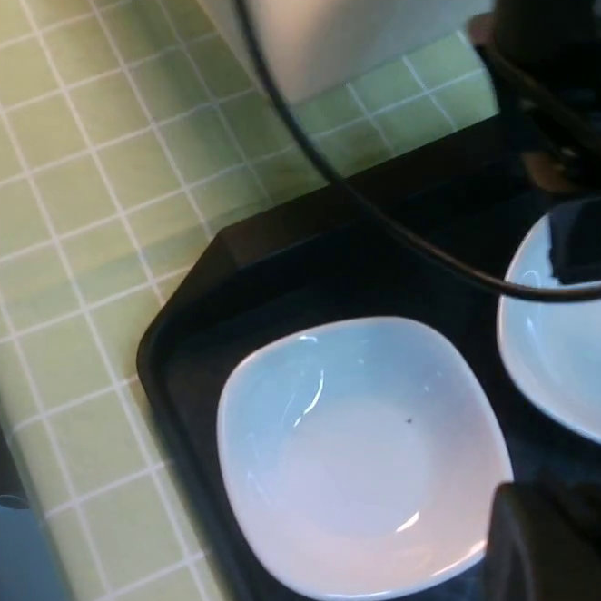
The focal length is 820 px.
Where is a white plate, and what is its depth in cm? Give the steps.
Location: (364, 452)
Endpoints: (322, 326), (404, 594)
Size in pixels = √((404 − 322)² + (594 − 326)²) = 280 px
Physical size ≈ 11.8 cm
Distance from the camera = focal length × physical size ÷ size in pixels = 820 × 11.8 ÷ 280 = 34.6 cm
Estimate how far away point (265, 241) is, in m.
0.392
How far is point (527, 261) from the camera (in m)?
0.379
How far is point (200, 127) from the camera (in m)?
0.450
